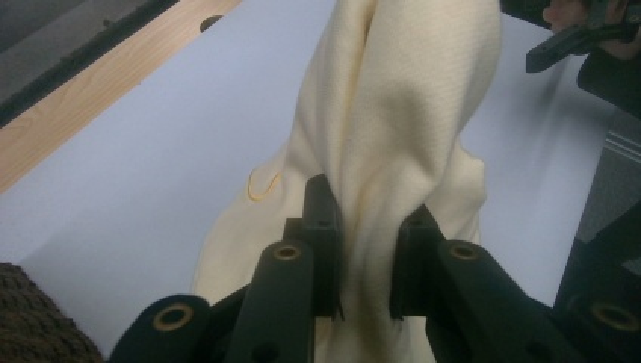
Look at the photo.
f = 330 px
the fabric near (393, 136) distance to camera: 8 centimeters
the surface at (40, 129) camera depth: 38 centimeters
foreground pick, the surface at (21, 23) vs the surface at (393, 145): the surface at (393, 145)
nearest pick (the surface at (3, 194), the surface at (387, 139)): the surface at (387, 139)
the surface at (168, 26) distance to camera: 47 centimeters
